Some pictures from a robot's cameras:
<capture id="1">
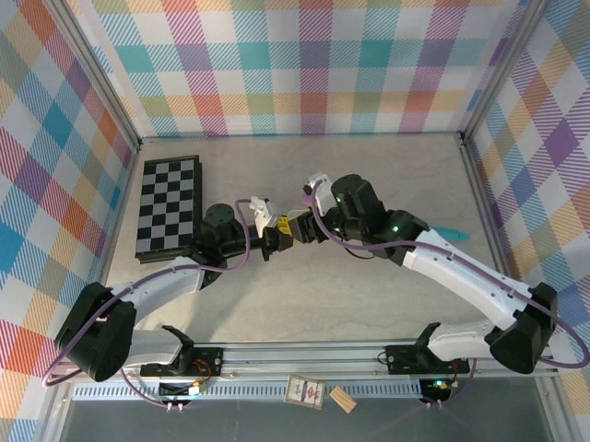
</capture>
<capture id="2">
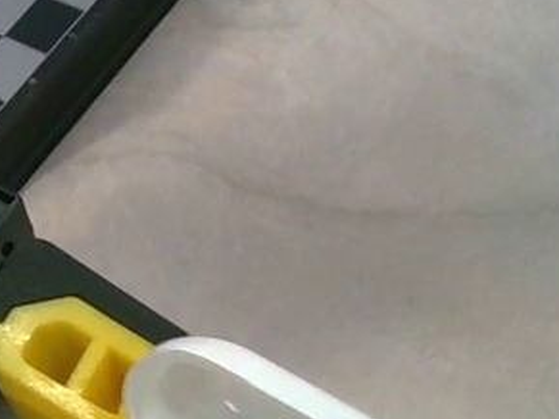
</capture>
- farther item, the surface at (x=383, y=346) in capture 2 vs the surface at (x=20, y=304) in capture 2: The surface at (x=383, y=346) in capture 2.
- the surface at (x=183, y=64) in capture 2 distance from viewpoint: 488 millimeters.
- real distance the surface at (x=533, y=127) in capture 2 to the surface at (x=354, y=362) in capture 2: 162 millimeters.
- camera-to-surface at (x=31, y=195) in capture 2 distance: 450 millimeters.
